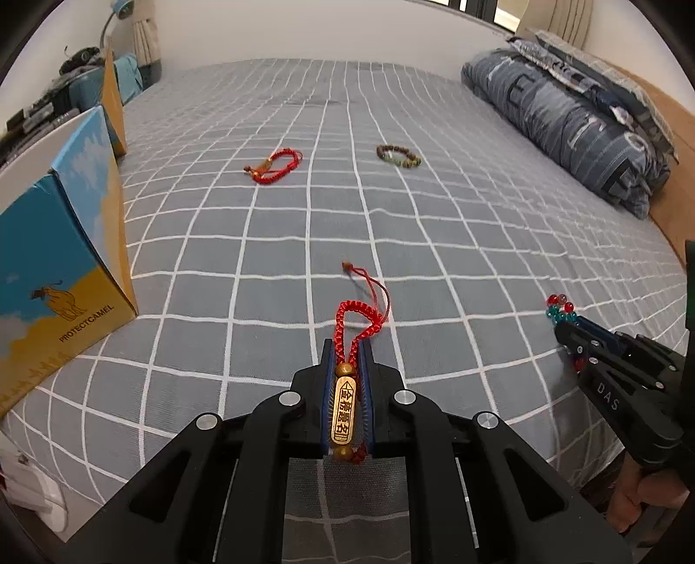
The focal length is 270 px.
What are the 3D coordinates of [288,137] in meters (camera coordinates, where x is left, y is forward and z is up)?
(0.083, 0.336, 0.212)

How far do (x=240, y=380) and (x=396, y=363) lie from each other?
0.084 m

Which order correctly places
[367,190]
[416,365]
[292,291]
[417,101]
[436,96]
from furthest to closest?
[436,96]
[417,101]
[367,190]
[292,291]
[416,365]

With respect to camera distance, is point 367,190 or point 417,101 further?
point 417,101

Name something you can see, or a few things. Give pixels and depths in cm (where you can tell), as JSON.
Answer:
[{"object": "gold tag", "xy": [345, 405], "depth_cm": 9.4}, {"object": "folded quilt", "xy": [573, 126]}, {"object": "open shoe box", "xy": [65, 260]}, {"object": "brown-green bead bracelet", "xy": [398, 155]}, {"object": "bed", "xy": [391, 226], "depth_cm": 21.8}]

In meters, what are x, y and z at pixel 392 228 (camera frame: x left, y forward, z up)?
(-0.038, 0.215, 0.047)

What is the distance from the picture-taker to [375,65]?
0.827 meters

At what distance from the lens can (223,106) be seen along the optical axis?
49.0cm

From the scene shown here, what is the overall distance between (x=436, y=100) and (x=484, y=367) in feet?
2.964

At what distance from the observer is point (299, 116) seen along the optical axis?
16.92 inches

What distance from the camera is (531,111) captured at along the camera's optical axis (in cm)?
56.4

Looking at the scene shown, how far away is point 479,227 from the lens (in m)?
0.236

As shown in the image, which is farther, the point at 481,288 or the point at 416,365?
the point at 481,288

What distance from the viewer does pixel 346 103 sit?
1.741 feet

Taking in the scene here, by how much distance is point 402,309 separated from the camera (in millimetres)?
166

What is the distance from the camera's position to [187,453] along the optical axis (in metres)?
0.048

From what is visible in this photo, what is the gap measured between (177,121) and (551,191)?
2.537 feet

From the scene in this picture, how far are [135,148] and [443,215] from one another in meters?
0.526
